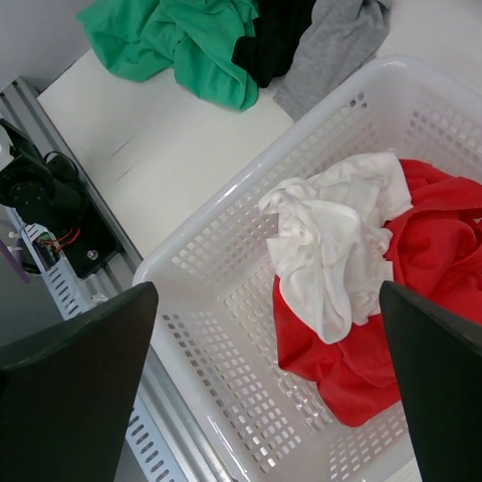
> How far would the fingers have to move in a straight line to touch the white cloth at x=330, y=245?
About 16.0 cm.
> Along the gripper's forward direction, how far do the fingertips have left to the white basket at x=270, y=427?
About 1.6 cm.
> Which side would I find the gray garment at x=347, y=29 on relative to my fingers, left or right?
Right.
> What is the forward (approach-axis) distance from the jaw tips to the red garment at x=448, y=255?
About 11.0 cm.
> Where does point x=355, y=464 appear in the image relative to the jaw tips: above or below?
Below.
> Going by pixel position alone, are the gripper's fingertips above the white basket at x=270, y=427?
Yes.
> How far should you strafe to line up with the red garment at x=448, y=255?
14.3 cm to the right.
